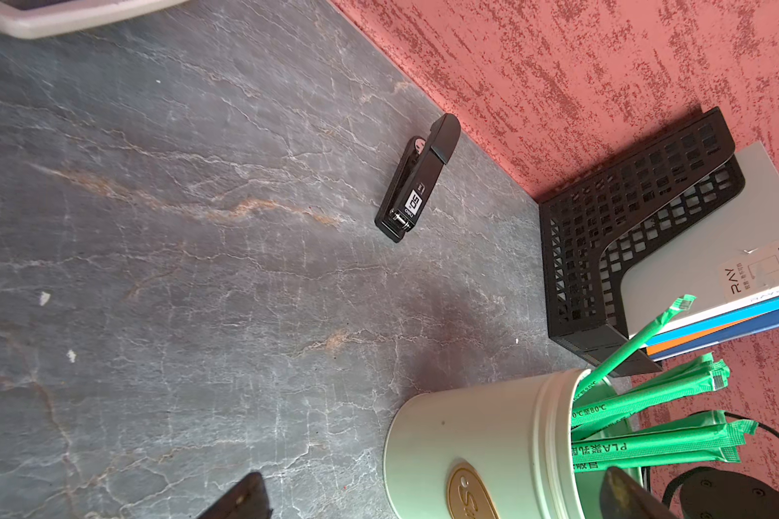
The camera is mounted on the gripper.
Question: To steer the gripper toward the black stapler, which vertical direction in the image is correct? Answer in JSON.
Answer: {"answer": "up"}

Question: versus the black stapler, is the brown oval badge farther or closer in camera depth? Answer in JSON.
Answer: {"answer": "closer"}

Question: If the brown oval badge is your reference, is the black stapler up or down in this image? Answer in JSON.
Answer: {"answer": "up"}

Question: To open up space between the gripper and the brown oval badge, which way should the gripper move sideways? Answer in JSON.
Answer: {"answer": "left"}

